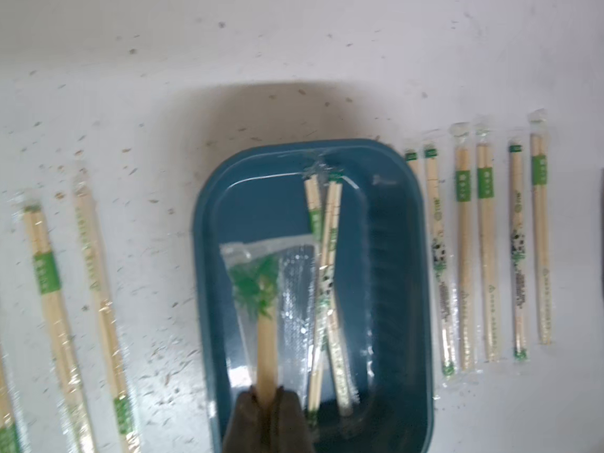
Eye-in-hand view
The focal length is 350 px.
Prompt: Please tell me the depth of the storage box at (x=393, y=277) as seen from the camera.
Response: About 30.1 centimeters.

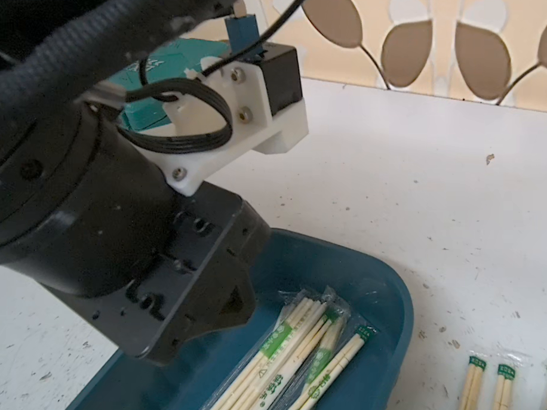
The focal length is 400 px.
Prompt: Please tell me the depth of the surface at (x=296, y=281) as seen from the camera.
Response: About 32.6 centimeters.

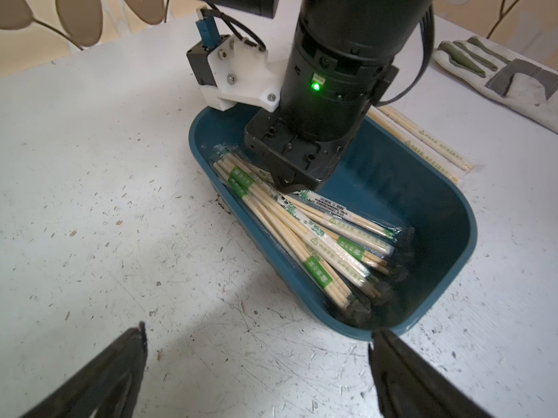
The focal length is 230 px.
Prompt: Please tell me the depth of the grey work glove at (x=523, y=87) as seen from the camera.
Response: About 38.2 centimeters.

